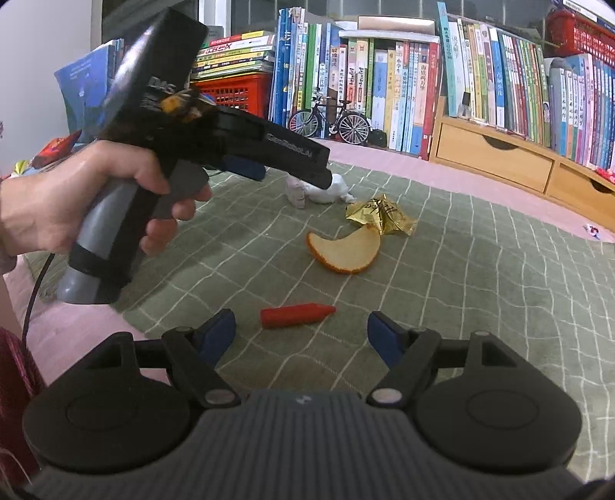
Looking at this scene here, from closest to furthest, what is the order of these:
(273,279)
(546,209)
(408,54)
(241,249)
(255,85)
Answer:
(273,279), (241,249), (546,209), (408,54), (255,85)

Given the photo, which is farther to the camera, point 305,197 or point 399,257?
point 305,197

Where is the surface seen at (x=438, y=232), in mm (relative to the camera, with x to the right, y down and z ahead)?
(133, -12, 260)

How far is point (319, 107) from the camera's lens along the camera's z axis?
562 millimetres

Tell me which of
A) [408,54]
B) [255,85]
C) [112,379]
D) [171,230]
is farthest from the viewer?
[255,85]

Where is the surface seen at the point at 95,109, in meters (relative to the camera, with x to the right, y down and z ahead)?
(-0.414, -0.269, 0.409)

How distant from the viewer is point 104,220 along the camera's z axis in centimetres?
12.7

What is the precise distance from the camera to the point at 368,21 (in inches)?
17.54

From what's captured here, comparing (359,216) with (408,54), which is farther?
(408,54)

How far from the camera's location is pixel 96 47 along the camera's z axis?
1.491ft

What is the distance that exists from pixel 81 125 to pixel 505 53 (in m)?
0.886

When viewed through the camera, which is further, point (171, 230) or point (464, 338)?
point (171, 230)

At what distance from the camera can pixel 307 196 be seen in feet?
0.978

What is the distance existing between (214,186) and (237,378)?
10.26 inches

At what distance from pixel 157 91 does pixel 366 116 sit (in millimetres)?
507

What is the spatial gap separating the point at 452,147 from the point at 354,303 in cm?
42.9

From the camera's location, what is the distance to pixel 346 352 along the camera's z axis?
15.4cm

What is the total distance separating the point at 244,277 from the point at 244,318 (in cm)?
3.9

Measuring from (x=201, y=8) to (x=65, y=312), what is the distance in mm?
1016

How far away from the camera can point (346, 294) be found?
192mm

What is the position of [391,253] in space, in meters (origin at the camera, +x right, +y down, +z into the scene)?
(0.072, 0.007, 0.228)

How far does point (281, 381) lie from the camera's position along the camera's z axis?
0.138 m

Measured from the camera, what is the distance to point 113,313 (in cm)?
16.8
